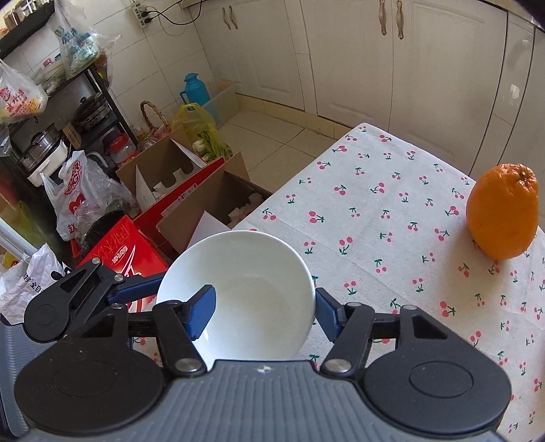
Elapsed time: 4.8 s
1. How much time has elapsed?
The elapsed time is 4.8 s.
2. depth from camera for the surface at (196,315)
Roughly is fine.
Approximately 10 cm
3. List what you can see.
I can see a white mug, an orange round object, a floral tablecloth, black gripper parts, cardboard boxes, plastic bags, a blue bottle, pots and white cabinets.
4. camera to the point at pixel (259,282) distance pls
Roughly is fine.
Approximately 17 cm
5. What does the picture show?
A black gripper is at a white mug on a table with a floral cloth, with an orange object nearby and cluttered shelves and cabinets in the background.
